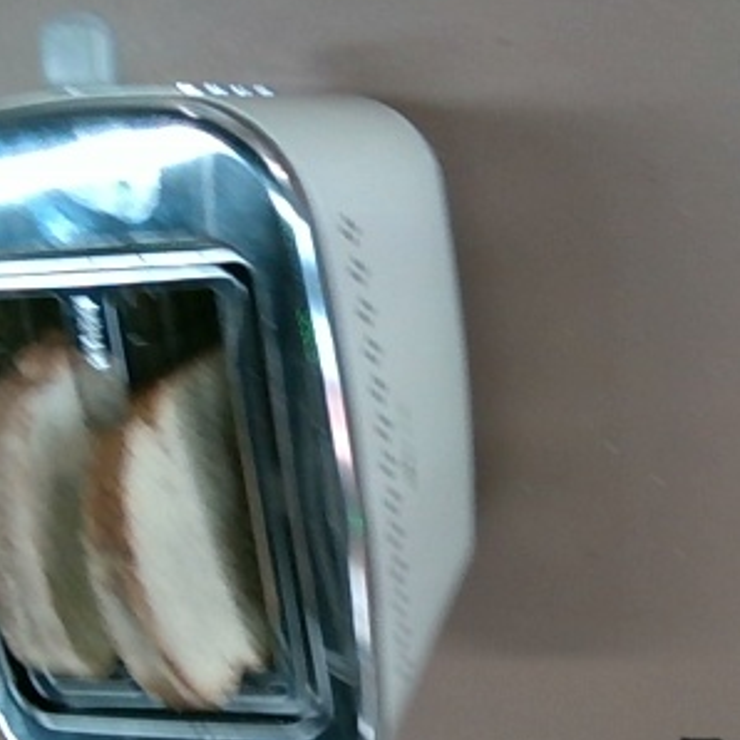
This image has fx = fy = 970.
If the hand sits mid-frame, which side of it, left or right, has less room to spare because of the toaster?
left

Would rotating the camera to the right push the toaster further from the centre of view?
yes

